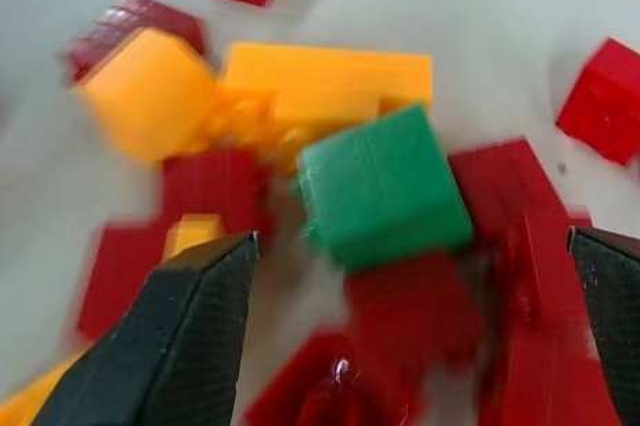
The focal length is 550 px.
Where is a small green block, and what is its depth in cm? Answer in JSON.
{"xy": [378, 187], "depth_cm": 13.9}
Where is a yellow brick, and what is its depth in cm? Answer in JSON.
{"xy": [196, 228], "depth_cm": 13.6}
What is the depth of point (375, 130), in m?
0.146
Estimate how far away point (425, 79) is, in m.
0.171
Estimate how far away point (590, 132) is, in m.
0.191
